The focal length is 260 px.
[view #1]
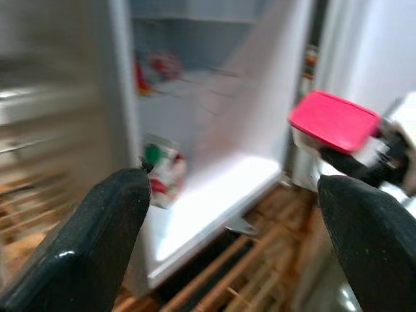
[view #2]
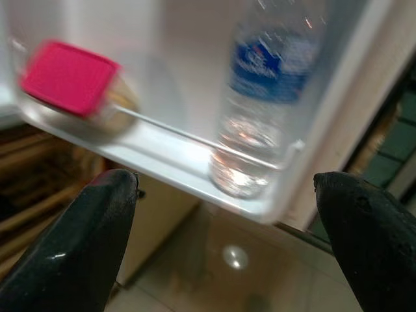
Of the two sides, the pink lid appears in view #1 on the right.
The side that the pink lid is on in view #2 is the left.
